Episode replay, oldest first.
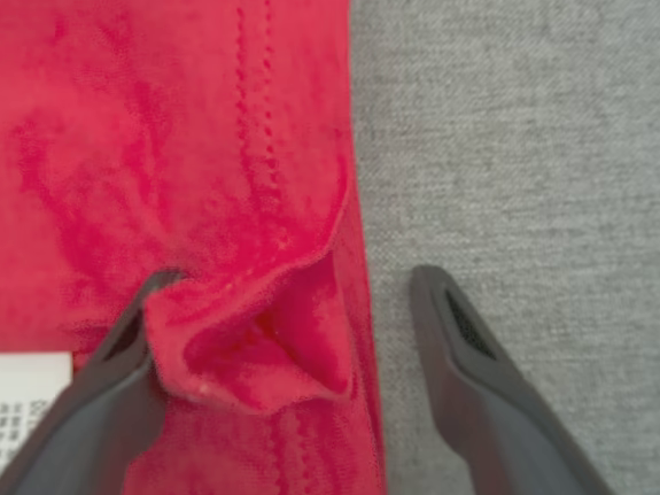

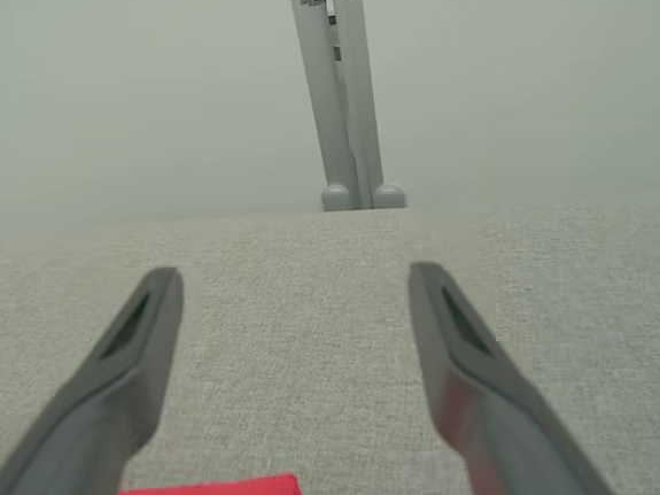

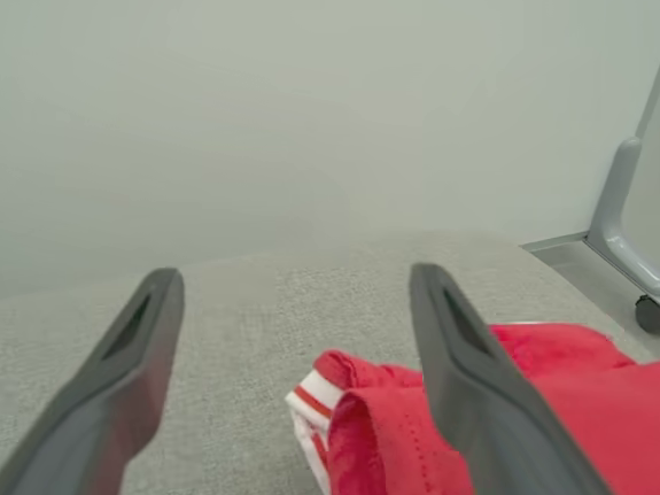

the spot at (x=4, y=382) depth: 29.4 centimetres
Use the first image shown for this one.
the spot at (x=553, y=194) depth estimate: 10.5 centimetres
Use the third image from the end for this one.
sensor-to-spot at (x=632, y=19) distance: 11.4 centimetres
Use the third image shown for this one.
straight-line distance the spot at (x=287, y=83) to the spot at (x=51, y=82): 25.1 centimetres
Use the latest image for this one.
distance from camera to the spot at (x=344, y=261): 41.7 centimetres
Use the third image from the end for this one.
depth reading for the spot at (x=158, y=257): 9.6 centimetres
